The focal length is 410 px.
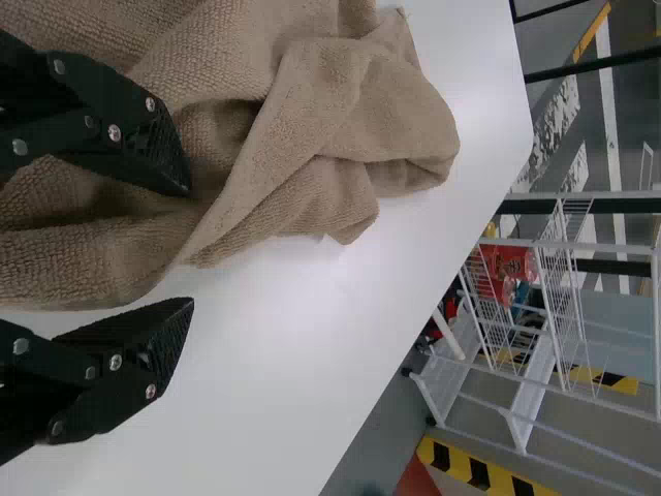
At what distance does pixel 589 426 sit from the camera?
173.4 cm

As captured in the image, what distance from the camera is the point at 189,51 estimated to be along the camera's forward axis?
17.6 cm

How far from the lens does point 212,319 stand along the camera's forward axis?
25.7 cm

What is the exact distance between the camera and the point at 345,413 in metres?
0.35

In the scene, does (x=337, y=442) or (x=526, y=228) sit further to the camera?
(x=526, y=228)

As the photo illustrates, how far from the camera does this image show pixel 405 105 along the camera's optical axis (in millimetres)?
318

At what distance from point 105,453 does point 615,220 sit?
6229mm

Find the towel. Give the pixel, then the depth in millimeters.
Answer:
[341,114], 258 millimeters

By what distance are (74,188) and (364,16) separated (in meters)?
0.26

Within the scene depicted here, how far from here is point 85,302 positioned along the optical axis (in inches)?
6.57

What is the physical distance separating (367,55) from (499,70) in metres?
0.35

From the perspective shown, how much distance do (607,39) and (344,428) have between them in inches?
214.22

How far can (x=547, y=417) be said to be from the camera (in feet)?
6.00

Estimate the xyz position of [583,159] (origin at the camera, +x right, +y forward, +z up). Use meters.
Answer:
(2.415, 3.932, 0.840)

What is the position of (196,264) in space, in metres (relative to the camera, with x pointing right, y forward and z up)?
(-0.075, 0.221, -0.010)

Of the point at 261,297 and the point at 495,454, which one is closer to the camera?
the point at 261,297

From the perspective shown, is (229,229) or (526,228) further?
(526,228)

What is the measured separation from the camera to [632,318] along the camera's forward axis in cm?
195.9
